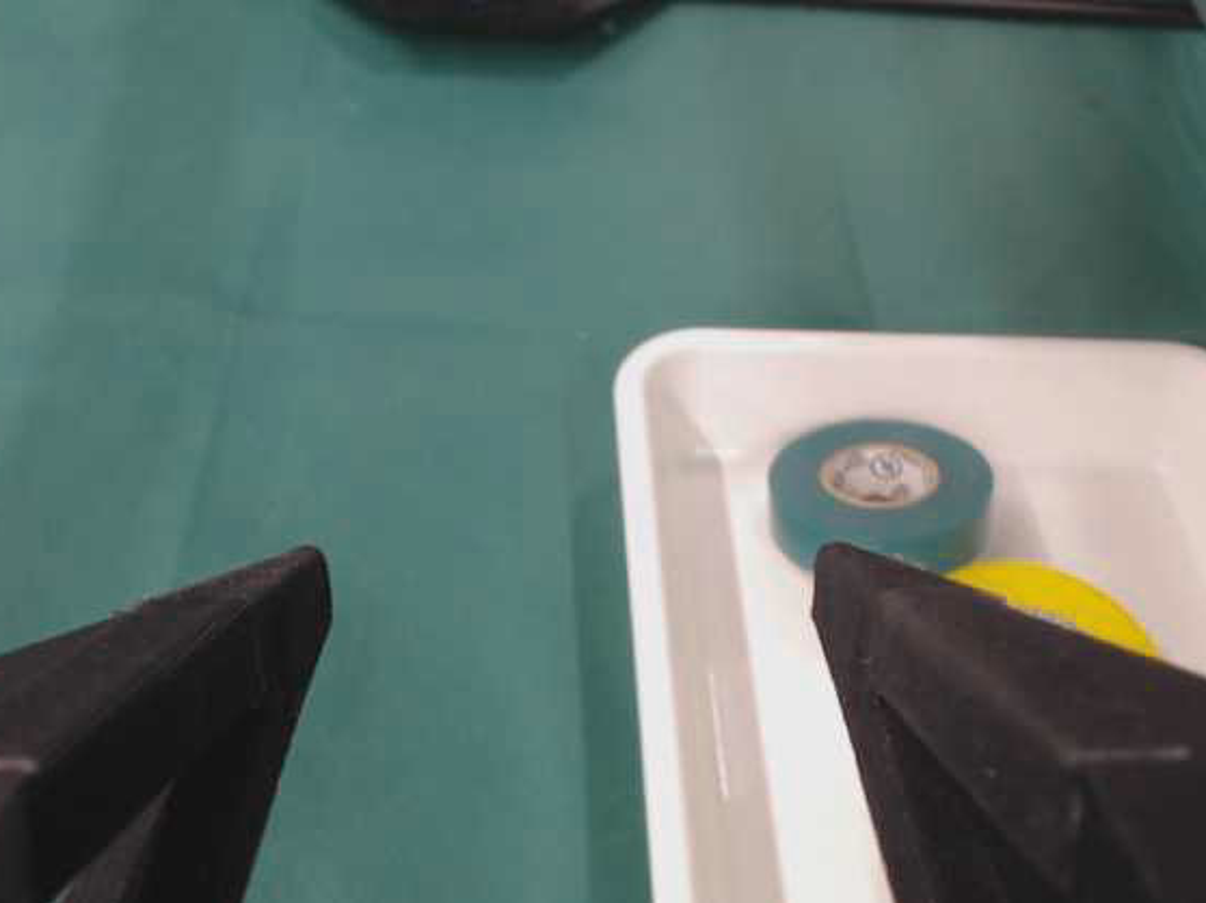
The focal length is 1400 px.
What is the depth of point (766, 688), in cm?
42.0
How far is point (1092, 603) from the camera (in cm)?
42.5
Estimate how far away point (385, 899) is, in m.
0.368
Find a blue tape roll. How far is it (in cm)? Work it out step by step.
Position in the image: (887, 487)
Endpoints: (770, 492), (990, 496)
Apparent size = √((990 − 770)² + (496 − 492)²) = 220 px
Actual size ≈ 6.8 cm
Distance from the camera = focal length × actual size ÷ apparent size = 1400 × 6.8 ÷ 220 = 43.3 cm
